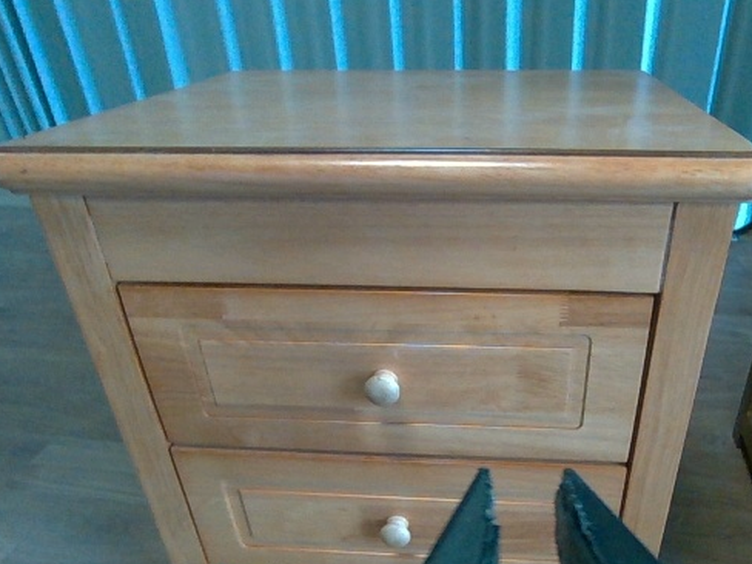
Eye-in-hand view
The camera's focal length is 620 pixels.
- fingertips to the round pale knob at pixel (382, 387) along approach axis (millimetres): 281
- left or right the round pale knob at pixel (382, 387): left
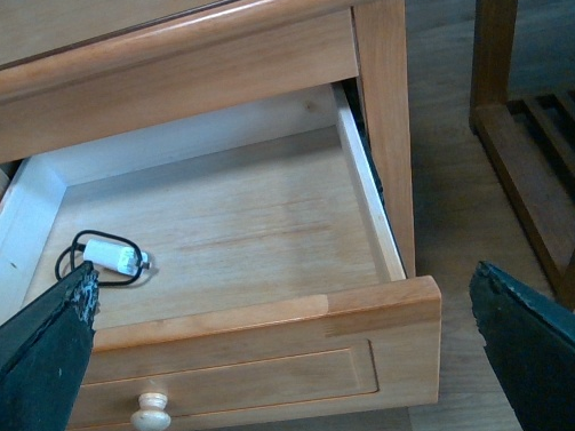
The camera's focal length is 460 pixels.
- fingertips to the drawer at pixel (247, 346) along approach axis (millimetres): 97
- left or right the charger at pixel (113, 257): left
